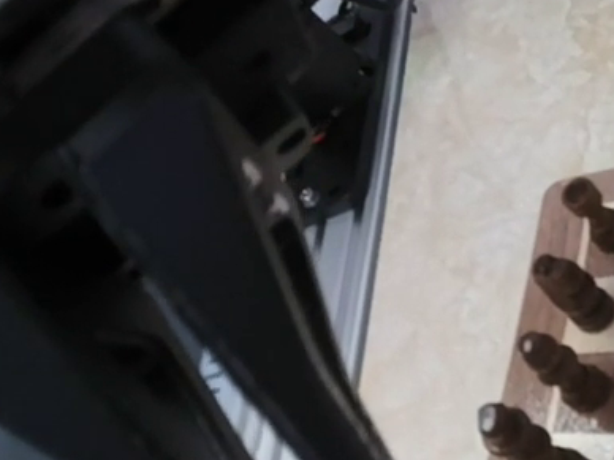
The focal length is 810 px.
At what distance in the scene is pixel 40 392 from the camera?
0.106 meters

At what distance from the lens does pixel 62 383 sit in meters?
0.105

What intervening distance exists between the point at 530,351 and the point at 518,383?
2.08 inches

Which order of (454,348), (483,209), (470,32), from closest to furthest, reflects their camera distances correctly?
(454,348) → (483,209) → (470,32)

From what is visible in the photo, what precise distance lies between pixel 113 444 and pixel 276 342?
27 mm

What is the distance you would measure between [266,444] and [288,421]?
0.323 metres

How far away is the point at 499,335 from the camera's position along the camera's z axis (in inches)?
13.73

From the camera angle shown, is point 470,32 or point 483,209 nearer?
point 483,209

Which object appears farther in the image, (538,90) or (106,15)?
(538,90)

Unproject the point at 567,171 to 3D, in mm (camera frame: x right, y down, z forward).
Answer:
(123, -28, 372)

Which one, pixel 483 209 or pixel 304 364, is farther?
pixel 483 209

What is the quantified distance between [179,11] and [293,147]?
0.145 feet

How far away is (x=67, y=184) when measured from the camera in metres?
0.111

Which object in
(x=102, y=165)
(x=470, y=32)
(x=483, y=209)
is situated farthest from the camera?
(x=470, y=32)

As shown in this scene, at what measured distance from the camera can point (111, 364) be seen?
11.1cm

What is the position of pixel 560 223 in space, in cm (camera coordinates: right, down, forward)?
(10.5, -0.3, 32.5)

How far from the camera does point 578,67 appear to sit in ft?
1.327

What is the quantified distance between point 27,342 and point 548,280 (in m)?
0.202

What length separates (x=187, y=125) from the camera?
0.106 metres

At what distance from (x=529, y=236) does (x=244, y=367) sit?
11.18 inches

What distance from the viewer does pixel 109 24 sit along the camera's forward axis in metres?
0.112

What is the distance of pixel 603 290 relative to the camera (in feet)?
0.925

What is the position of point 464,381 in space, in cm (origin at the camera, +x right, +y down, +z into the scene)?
(7.0, 6.7, 34.9)
